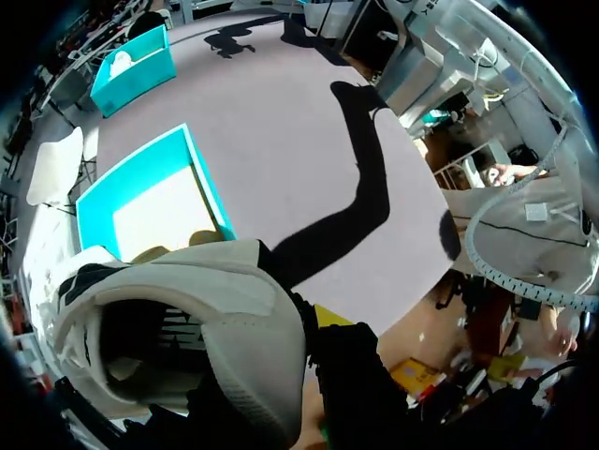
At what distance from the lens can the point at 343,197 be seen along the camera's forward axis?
465 millimetres

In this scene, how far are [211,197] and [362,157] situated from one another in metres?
0.41

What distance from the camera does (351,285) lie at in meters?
0.44

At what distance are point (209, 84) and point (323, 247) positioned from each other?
59.1 cm

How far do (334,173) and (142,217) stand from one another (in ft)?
1.57

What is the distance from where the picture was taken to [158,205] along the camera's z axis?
370 millimetres

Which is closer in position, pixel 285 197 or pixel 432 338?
pixel 285 197

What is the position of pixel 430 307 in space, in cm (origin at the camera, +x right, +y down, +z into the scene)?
(113.1, 67.1, 132.4)

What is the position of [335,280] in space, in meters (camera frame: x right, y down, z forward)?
(0.085, 0.115, 0.430)

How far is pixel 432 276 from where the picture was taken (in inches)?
19.34

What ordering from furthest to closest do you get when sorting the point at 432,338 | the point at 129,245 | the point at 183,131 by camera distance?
the point at 432,338 → the point at 129,245 → the point at 183,131

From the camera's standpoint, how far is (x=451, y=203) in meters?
0.73

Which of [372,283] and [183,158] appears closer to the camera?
[183,158]

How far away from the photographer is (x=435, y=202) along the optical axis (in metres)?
0.54

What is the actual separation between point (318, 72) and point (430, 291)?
1.71 metres

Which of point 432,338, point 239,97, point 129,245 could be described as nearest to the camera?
point 129,245

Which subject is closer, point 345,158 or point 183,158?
point 183,158

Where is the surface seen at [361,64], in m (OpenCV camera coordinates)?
(0.762, -1.971, 1.660)

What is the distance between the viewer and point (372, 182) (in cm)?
49.1

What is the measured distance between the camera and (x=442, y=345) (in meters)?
1.31

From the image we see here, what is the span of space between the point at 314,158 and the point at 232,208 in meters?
0.23

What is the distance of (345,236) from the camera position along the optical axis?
45.1 centimetres

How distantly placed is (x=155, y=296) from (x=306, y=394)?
4.849 ft
